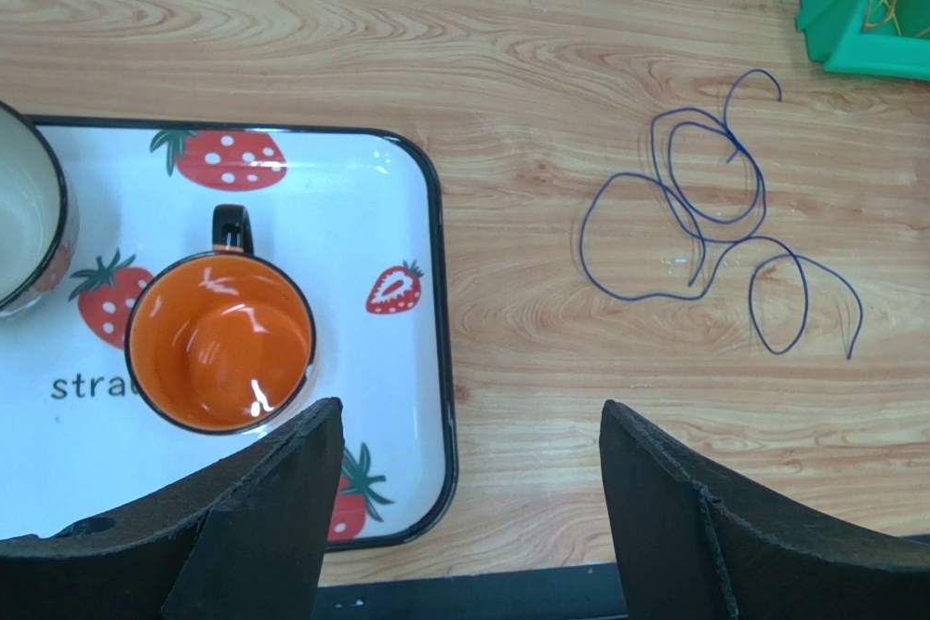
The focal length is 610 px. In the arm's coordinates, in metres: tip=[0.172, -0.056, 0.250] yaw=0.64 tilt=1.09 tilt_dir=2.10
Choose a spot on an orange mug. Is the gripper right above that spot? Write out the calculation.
Orange mug: at (219, 347)
Where the gripper would land: (392, 446)
Offset right in the image ≈ -0.107 m
Offset up in the image ≈ 0.056 m
Image right, in the arm's axes = (cos(yaw), sin(yaw)) = (cos(0.64), sin(0.64)) = (0.802, 0.597)
Image up, in the arm's axes = (-sin(yaw), cos(yaw)) = (-0.597, 0.802)
Move = offset right × image right + offset up × image up = -0.107 × (0.802, 0.597) + 0.056 × (-0.597, 0.802) = (-0.119, -0.019) m
Goal = tip + move = (0.172, -0.056) + (-0.119, -0.019) = (0.053, -0.075) m
Length of the move = √((-0.119)² + (-0.019)²) = 0.121 m
Lined up (within 0.02 m)? 0.121 ≥ 0.02, so no
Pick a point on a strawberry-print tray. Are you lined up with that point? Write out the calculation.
Strawberry-print tray: at (21, 443)
Where the gripper would land: (392, 446)
Offset right in the image ≈ -0.210 m
Offset up in the image ≈ -0.004 m
Image right, in the arm's axes = (cos(yaw), sin(yaw)) = (cos(0.64), sin(0.64)) = (0.802, 0.597)
Image up, in the arm's axes = (-sin(yaw), cos(yaw)) = (-0.597, 0.802)
Move = offset right × image right + offset up × image up = -0.210 × (0.802, 0.597) + (-0.004) × (-0.597, 0.802) = (-0.166, -0.129) m
Goal = tip + move = (0.172, -0.056) + (-0.166, -0.129) = (0.006, -0.185) m
Length of the move = √((-0.166)² + (-0.129)²) = 0.210 m
Lined up (within 0.02 m)? 0.210 ≥ 0.02, so no
